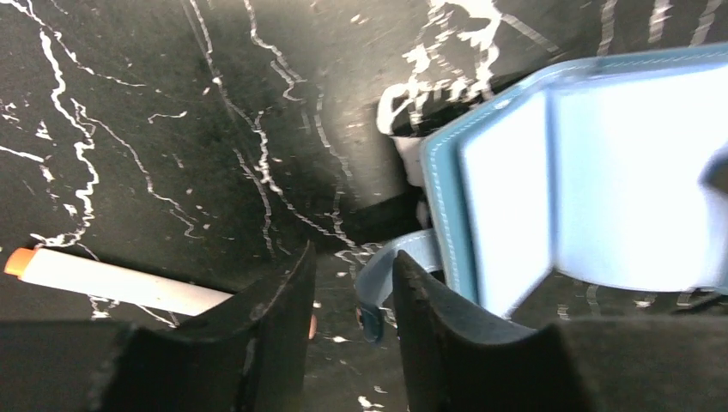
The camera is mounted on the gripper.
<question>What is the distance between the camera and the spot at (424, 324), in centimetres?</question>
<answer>8.0</answer>
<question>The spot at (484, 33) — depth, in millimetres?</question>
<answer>146</answer>
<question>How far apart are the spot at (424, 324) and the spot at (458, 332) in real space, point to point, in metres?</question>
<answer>0.016</answer>
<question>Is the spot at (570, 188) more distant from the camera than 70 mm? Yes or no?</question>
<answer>Yes.</answer>
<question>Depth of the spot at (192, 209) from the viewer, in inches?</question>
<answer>5.9</answer>
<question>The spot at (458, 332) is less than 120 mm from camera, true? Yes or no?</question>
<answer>Yes.</answer>
